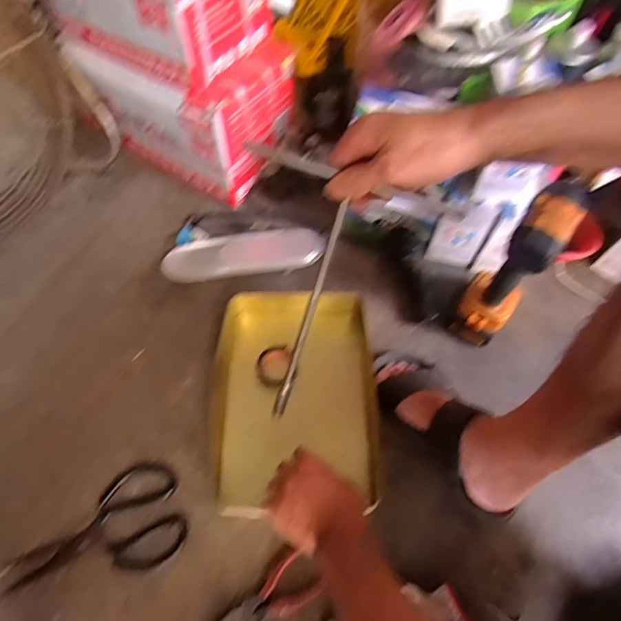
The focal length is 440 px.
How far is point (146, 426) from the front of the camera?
61.7cm

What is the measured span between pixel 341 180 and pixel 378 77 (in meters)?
0.40

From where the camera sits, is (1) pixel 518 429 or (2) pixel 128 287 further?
(2) pixel 128 287

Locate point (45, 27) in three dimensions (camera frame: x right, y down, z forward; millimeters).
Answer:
(-415, -442, 686)

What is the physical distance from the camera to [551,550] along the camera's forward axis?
56.6cm

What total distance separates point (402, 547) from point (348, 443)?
144 millimetres

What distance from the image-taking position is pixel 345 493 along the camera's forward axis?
46.8 centimetres

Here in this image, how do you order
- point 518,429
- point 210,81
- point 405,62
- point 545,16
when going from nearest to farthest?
1. point 518,429
2. point 405,62
3. point 210,81
4. point 545,16

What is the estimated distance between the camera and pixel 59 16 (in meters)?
0.71

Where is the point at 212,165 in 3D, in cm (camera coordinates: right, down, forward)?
(-17.1, -25.3, 76.5)

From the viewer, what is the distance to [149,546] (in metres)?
0.55

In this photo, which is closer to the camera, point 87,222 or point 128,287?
point 128,287

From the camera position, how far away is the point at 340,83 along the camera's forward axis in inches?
33.89

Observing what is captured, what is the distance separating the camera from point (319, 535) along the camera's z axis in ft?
1.39

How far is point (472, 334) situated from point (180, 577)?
525 mm

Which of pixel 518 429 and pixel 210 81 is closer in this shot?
pixel 518 429

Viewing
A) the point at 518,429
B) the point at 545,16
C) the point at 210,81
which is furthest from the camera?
the point at 545,16

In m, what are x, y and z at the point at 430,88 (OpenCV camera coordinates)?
(0.179, -0.331, 0.653)

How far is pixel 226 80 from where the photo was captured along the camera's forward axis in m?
0.71

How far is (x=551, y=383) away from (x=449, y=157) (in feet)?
0.92

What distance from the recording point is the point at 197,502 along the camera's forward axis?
57.3 centimetres

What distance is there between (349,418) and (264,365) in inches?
5.85

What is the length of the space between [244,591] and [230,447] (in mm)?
171
